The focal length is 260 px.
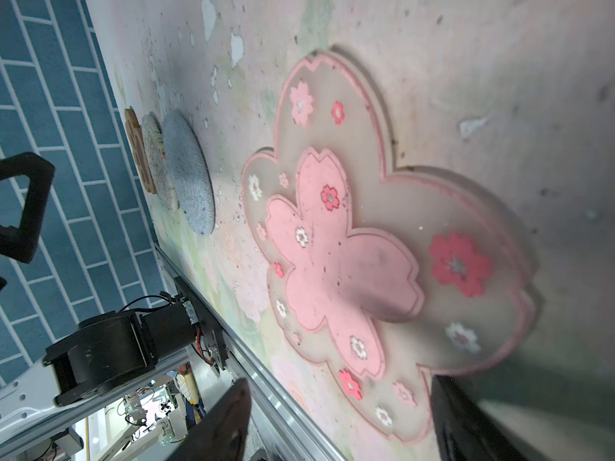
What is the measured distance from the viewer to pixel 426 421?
3.75 inches

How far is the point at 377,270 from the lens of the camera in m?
0.097

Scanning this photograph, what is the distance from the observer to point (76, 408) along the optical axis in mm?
599

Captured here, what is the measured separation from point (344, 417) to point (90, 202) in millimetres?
643

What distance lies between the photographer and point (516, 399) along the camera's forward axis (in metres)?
0.066

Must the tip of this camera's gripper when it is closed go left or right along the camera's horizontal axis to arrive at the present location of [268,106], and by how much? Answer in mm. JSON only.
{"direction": "left", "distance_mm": 29}

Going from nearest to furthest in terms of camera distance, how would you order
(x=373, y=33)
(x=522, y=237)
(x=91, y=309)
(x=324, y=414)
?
1. (x=522, y=237)
2. (x=373, y=33)
3. (x=324, y=414)
4. (x=91, y=309)

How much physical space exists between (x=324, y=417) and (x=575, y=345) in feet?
0.522

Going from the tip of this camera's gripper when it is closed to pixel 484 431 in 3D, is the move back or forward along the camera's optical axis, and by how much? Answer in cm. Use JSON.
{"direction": "back", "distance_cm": 3.1}

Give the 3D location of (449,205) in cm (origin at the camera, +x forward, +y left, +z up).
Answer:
(7.0, -4.1, 0.7)

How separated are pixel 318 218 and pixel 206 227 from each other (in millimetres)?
165

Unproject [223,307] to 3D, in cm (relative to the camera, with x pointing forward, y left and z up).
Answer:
(30.6, 9.3, -8.3)

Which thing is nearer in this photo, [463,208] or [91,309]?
[463,208]

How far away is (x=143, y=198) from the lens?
632 mm

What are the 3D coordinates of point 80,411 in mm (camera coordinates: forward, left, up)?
(605, 480, -364)

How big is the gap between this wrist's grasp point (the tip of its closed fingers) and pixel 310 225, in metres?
0.066

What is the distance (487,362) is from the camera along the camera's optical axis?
2.77 inches

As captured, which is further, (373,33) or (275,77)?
(275,77)

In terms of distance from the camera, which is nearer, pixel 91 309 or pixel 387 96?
pixel 387 96

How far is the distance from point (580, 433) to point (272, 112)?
151 mm

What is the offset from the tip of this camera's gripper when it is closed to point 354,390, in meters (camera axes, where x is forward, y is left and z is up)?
(0.041, -0.015, -0.025)

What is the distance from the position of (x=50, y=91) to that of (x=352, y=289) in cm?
67.3

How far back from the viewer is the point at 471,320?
0.234 feet

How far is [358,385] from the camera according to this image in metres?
0.129

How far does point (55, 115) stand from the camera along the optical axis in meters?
0.535

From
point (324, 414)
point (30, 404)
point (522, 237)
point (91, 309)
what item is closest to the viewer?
point (522, 237)

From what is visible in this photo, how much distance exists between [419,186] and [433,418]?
76 millimetres
